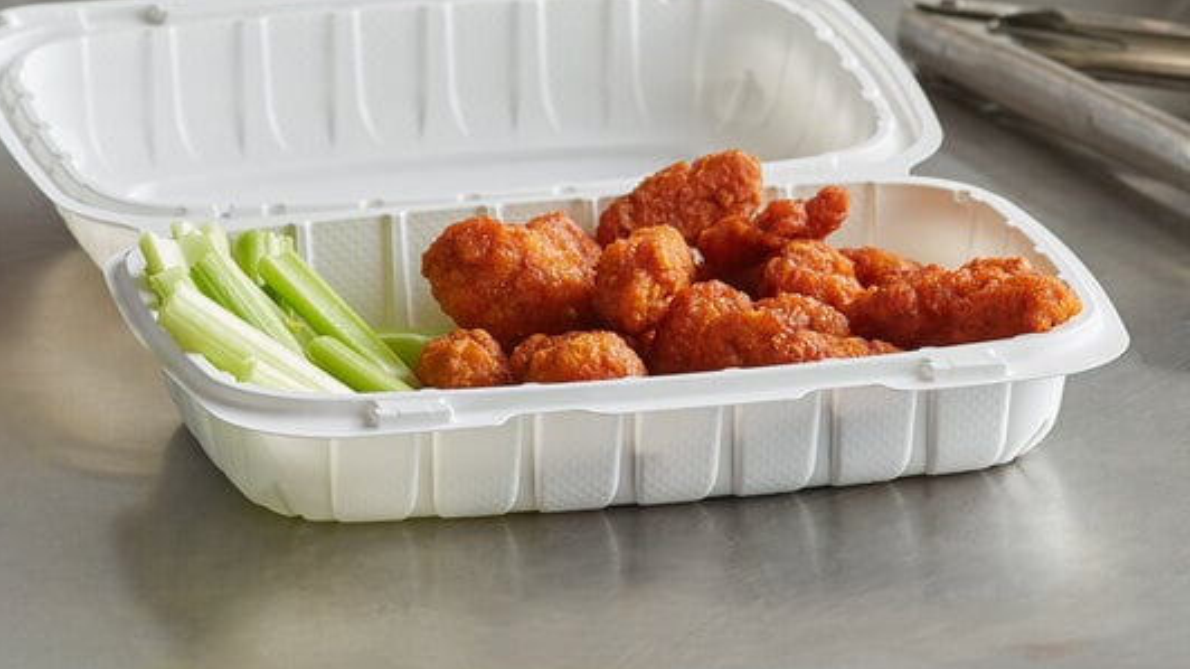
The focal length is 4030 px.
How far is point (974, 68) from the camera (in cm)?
106.1
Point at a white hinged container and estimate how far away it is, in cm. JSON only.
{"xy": [517, 153], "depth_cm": 108.9}
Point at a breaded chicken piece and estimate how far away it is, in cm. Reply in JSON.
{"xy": [750, 332], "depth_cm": 87.7}
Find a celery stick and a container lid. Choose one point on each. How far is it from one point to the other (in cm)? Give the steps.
Celery stick: pixel (238, 343), depth ≈ 88.0 cm
Container lid: pixel (439, 90), depth ≈ 109.4 cm
Gap in the image plane ≈ 6.6 cm
Depth gap = 109.4 − 88.0 = 21.4 cm
Straight-line distance = √(gap in the image plane² + depth gap²) = √(6.6² + 21.4²) = 22.4 cm
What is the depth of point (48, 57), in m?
1.058
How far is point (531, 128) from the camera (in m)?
1.095
